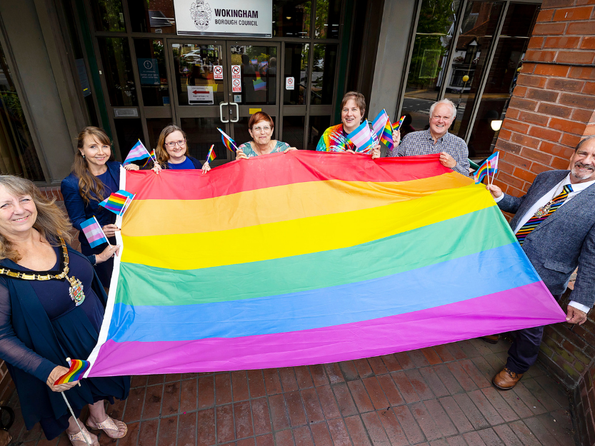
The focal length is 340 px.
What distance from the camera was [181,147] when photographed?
10.7 feet

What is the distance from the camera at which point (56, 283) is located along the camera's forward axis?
188 cm

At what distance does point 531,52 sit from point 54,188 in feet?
21.6

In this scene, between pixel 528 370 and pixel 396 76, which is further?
pixel 396 76

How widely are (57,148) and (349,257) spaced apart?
17.0 ft

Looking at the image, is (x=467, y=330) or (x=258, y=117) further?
(x=258, y=117)

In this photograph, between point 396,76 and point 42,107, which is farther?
point 396,76

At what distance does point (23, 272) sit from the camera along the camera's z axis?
1743 millimetres

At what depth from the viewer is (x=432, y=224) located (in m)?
2.53

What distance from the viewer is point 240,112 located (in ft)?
20.6

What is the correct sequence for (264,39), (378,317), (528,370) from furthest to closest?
1. (264,39)
2. (528,370)
3. (378,317)

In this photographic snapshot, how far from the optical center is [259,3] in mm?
5562

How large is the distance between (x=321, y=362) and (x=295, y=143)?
17.7 ft

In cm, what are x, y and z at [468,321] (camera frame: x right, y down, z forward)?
(114, 66, 224)

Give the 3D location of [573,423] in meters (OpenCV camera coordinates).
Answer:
(2.12, 1.54, 2.60)

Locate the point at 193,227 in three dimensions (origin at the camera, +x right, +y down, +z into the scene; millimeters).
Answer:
(-792, 37, 2546)

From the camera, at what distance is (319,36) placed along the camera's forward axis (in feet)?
19.8

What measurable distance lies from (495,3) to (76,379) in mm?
8337

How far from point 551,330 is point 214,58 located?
6.01m

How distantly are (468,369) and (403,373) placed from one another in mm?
603

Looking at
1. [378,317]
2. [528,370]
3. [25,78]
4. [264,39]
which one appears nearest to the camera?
[378,317]

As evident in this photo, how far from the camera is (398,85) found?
615 centimetres

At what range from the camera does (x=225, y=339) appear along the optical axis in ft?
6.81
